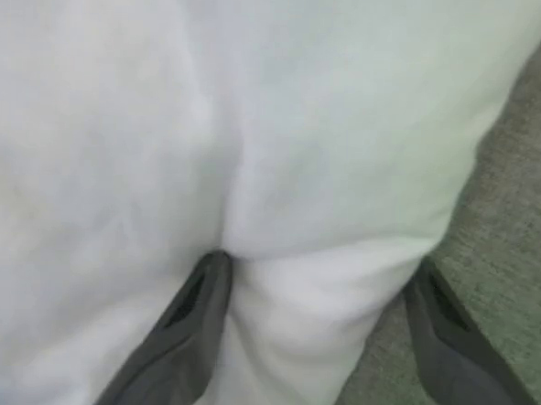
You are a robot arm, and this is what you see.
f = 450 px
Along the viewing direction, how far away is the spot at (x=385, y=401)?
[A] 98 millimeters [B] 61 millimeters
A
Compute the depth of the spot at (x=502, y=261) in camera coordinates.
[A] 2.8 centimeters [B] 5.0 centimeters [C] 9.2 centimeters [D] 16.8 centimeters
C
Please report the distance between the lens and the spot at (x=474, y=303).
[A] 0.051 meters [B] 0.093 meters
B
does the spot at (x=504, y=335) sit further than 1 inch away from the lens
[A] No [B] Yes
B
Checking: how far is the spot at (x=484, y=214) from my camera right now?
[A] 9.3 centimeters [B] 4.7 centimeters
A
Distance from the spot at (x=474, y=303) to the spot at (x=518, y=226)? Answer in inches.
0.7 inches.
